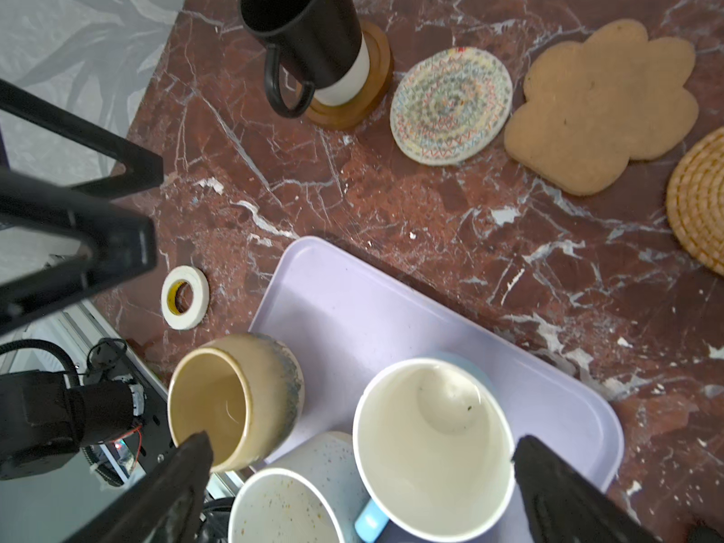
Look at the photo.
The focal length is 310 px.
**Question:** Determine the physical width of the speckled cup at pixel 253,379.
**Answer:** 11.1 centimeters

**Question:** Between the amber-brown coaster at pixel 337,117 and the golden rattan coaster at pixel 714,197, which is further from where the shot was taken?
**Answer:** The amber-brown coaster

